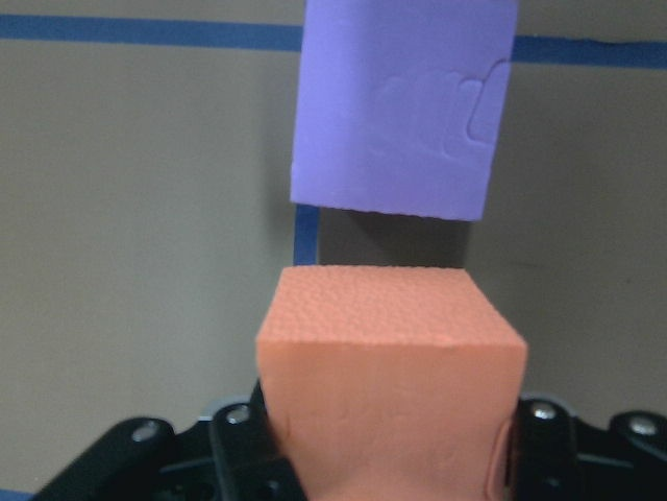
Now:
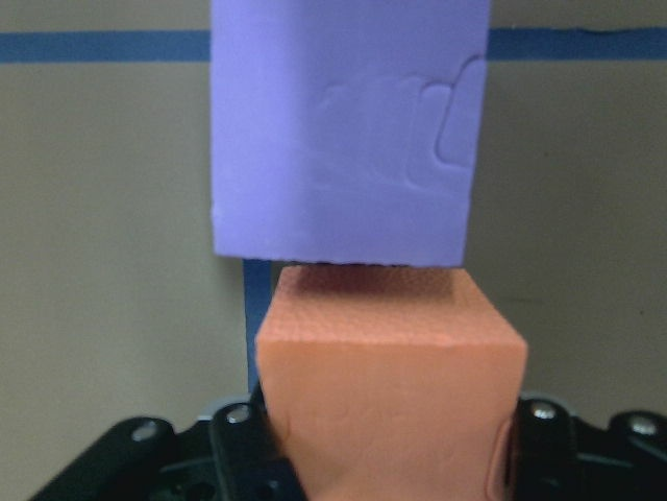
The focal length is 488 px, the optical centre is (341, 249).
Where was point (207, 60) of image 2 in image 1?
[283, 50]
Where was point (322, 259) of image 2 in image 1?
[374, 209]
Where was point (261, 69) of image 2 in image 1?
[340, 61]
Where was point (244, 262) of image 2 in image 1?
[296, 220]
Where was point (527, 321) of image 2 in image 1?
[531, 284]
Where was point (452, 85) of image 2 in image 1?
[483, 80]
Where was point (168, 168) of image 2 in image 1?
[239, 138]
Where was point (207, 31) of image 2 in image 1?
[284, 27]
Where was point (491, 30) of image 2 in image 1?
[516, 37]
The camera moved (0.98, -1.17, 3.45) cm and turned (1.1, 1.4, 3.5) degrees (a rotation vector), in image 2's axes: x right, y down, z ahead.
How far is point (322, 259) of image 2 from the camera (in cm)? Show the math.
In image 1: (374, 209)
Lens distortion: small
Corrected for the turn = (374, 209) rotated by (-1.1, -1.4, -3.5) degrees = (360, 217)
Shift in y = 217 - 259 = -42 px
Pixels from centre = 217 - 249 = -32 px
Depth = (focal length * move down - pixels from centre * move ahead) / shift = (488 * (-1.17) - (-32) * 3.45) / (-42) = (-570.96 - (-110.4)) / (-42) = -460.56 / (-42) = 11.0 cm
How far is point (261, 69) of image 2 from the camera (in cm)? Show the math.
In image 1: (340, 61)
Lens distortion: small
Corrected for the turn = (340, 61) rotated by (-1.1, -1.4, -3.5) degrees = (317, 72)
Shift in x = 317 - 261 = 56 px
Pixels from centre = 317 - 341 = -24 px
Depth = (focal length * move right - pixels from centre * move ahead) / shift = (488 * 0.98 - (-24) * 3.45) / 56 = (478.24 - (-82.8)) / 56 = 561.04 / 56 = 10.0 cm
